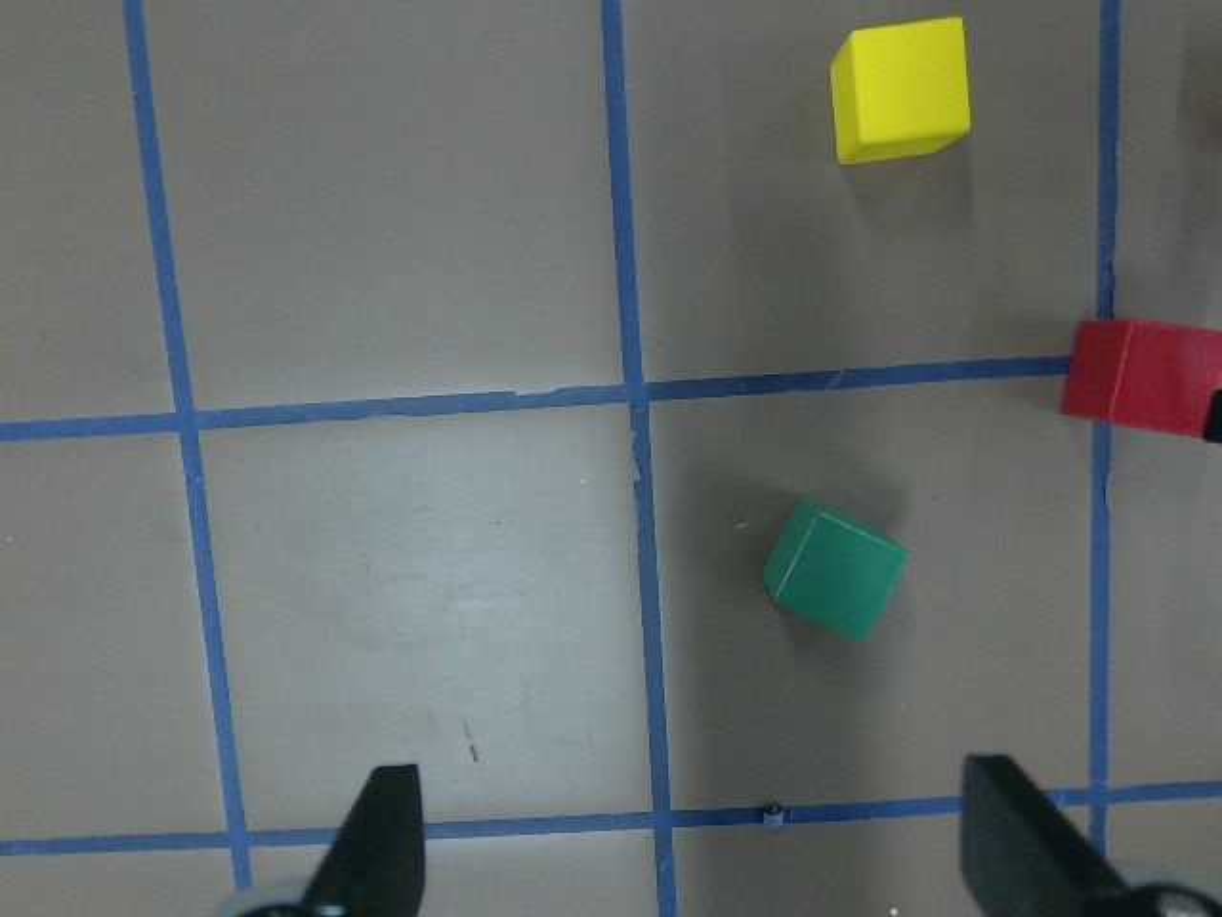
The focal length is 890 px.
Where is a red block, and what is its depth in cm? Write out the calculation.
Position in the image: (1138, 373)
Edge pixels: (1140, 426), (1157, 324)
Size in the image = sqrt((1157 - 1140)^2 + (426 - 324)^2) = 103 px
Physical size ≈ 4.7 cm
Depth = focal length * physical size / size in the image = 890 * 4.7 / 103 = 40.6 cm
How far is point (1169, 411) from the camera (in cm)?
41.3
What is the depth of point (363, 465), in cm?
47.4
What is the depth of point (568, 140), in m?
0.441
